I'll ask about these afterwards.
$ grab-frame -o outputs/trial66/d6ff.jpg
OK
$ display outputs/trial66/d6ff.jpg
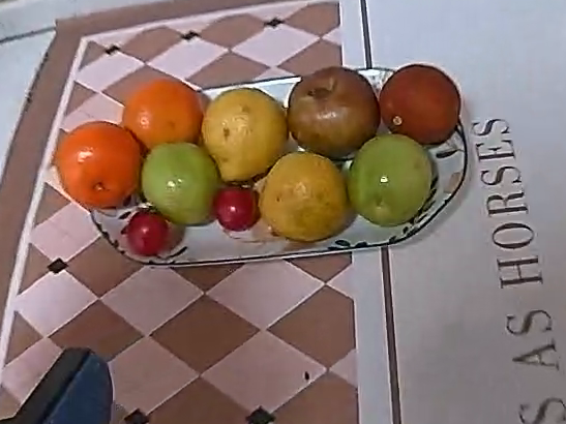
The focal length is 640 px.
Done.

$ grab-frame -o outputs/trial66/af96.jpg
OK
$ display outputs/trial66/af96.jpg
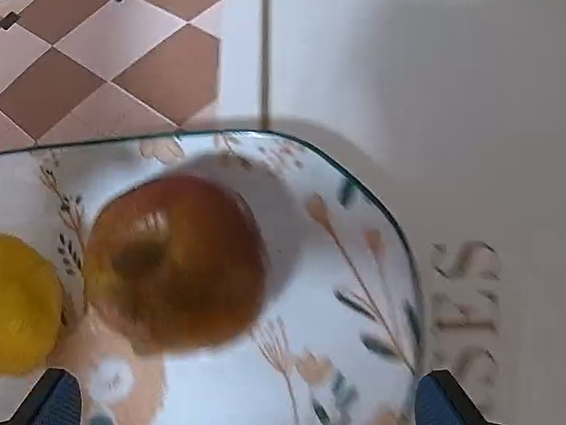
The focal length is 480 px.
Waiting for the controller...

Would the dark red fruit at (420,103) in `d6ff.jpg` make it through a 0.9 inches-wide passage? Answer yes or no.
no
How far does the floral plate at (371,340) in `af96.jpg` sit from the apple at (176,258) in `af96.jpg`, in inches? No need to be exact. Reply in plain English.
My estimate is 3 inches.
